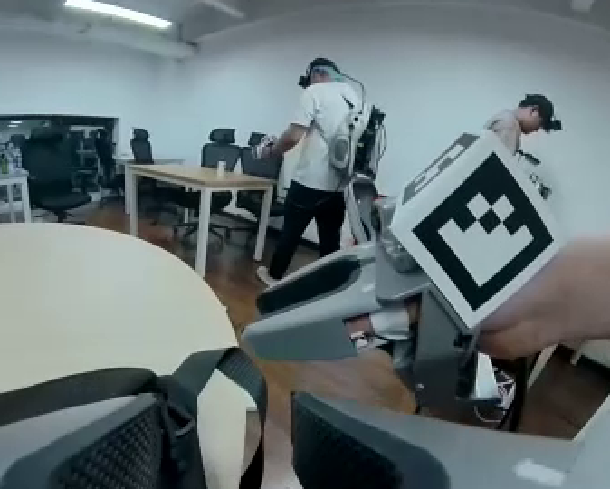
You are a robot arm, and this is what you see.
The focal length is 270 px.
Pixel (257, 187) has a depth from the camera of two hundred eleven centimetres.
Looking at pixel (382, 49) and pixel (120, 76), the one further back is pixel (120, 76).
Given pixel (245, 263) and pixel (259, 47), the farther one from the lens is pixel (259, 47).
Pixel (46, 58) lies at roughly two hundred nineteen centimetres from the camera.
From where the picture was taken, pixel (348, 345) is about sixteen centimetres away.
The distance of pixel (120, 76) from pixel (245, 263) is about three hundred sixty-three centimetres.
